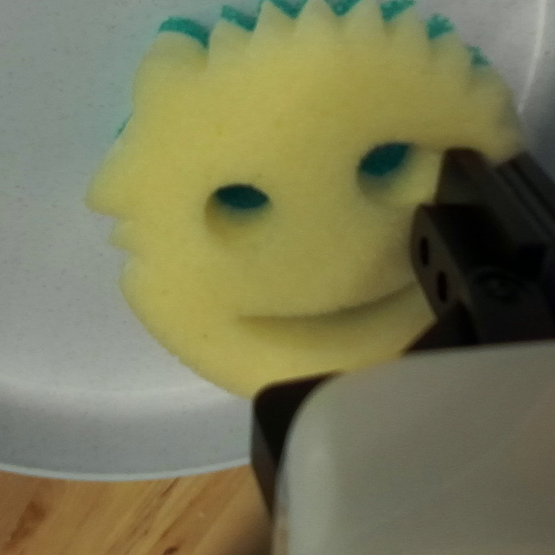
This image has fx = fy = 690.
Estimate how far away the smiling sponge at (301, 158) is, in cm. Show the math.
Actual span: about 9.9 cm
Opposite edges: (196, 372), (380, 2)
Span in pixels = sqrt((380 - 196)^2 + (372 - 2)^2) = 413 px
Depth = focal length * actual span / span in pixels = 690 * 9.9 / 413 = 16.5 cm
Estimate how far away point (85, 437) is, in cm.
22.0
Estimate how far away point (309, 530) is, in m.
0.065
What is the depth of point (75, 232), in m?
0.200
